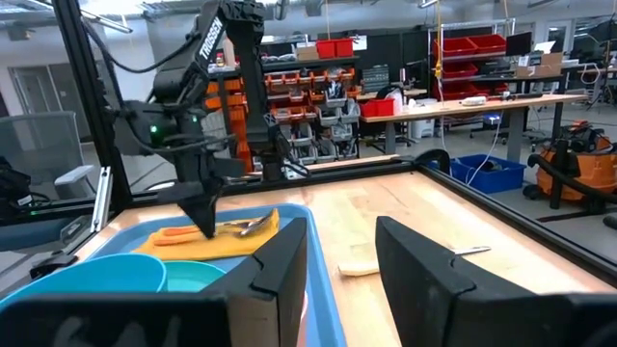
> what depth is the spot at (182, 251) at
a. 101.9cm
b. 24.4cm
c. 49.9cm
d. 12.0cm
c
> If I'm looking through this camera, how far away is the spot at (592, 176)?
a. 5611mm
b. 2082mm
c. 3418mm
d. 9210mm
b
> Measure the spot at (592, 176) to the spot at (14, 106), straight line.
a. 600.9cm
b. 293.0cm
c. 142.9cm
a
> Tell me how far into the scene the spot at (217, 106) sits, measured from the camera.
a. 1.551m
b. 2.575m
b
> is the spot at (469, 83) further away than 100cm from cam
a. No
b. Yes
b
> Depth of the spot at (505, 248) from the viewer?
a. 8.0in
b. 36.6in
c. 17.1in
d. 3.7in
c
